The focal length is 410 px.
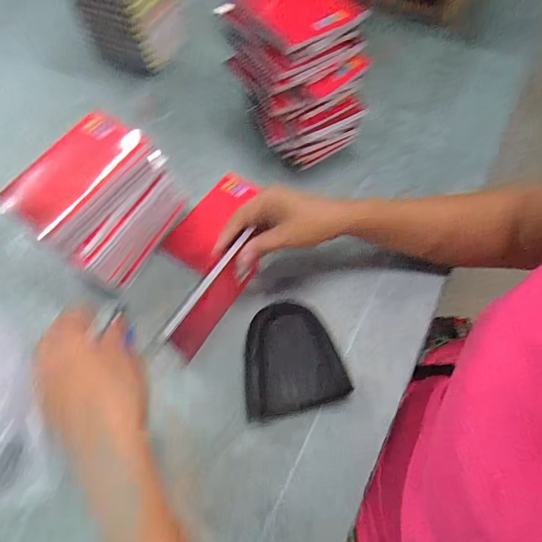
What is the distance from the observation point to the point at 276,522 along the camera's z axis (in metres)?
0.34

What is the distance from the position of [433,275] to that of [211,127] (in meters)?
0.40

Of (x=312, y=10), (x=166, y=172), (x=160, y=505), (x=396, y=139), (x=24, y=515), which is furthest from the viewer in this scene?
(x=312, y=10)

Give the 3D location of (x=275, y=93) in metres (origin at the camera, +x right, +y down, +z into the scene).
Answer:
(0.005, -0.185, 0.424)

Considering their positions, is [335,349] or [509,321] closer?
[509,321]

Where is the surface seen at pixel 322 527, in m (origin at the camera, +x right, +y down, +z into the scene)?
(0.044, 0.218, 0.344)

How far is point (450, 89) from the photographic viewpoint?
1.896 feet

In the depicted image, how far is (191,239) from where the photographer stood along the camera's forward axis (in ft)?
1.55

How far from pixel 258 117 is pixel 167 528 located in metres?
0.39

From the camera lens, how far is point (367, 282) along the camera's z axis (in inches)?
17.49

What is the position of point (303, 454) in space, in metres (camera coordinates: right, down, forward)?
(0.030, 0.169, 0.373)

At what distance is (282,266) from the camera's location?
1.496ft

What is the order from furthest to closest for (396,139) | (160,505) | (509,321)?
(396,139) > (509,321) > (160,505)

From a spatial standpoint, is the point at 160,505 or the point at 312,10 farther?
the point at 312,10

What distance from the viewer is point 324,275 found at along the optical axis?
1.484 ft

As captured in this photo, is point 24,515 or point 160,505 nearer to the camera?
point 160,505

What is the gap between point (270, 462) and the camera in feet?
1.22

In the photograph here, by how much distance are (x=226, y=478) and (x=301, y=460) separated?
6.9cm

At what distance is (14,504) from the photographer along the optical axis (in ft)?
1.16

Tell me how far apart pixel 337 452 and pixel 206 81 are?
546mm

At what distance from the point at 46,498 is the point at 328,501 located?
9.75 inches

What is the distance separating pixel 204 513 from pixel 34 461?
15.8 cm

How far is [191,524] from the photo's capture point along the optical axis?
0.34 meters
